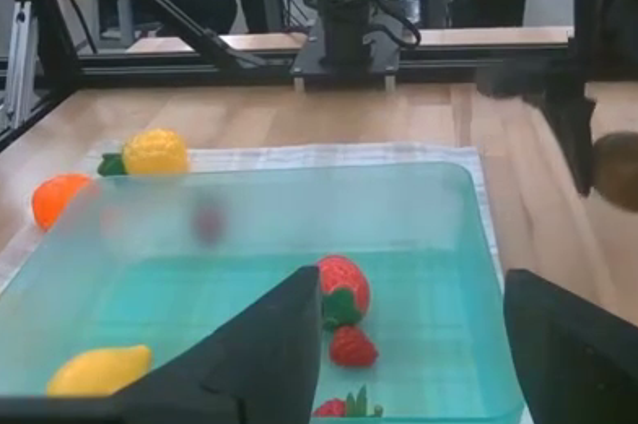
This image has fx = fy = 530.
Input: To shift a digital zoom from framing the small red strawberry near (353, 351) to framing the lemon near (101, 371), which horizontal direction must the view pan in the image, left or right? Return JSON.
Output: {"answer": "left"}
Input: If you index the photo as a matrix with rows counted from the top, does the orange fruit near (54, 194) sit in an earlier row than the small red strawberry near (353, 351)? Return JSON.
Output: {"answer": "yes"}
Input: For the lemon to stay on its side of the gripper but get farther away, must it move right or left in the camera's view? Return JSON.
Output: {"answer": "left"}
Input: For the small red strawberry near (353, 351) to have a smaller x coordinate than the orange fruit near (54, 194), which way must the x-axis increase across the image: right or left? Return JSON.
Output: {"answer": "left"}
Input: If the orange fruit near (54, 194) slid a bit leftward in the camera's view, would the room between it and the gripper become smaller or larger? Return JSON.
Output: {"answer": "larger"}
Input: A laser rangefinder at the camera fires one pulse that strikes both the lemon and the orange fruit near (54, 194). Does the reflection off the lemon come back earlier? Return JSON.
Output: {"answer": "yes"}
